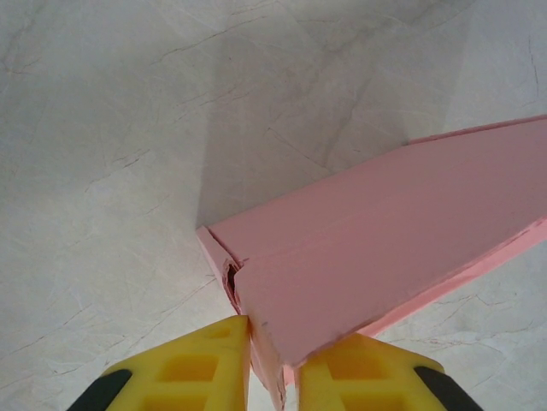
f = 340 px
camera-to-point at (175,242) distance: 18.9 cm
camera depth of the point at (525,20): 25.0 cm
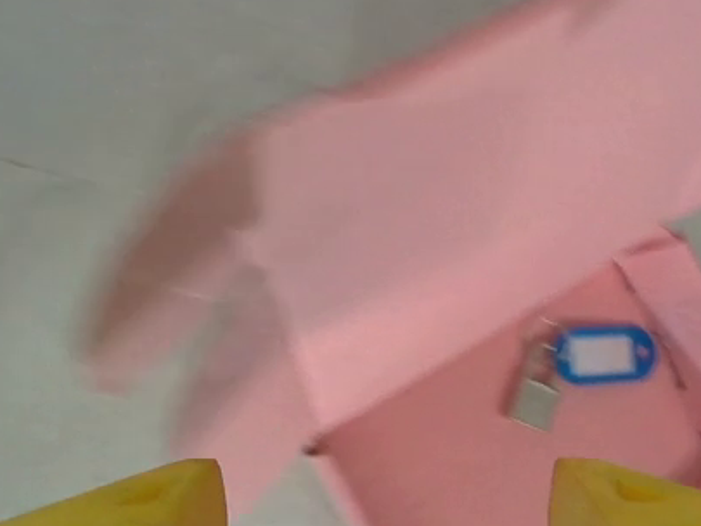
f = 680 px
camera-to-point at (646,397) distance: 27.3 cm
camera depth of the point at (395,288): 16.3 cm
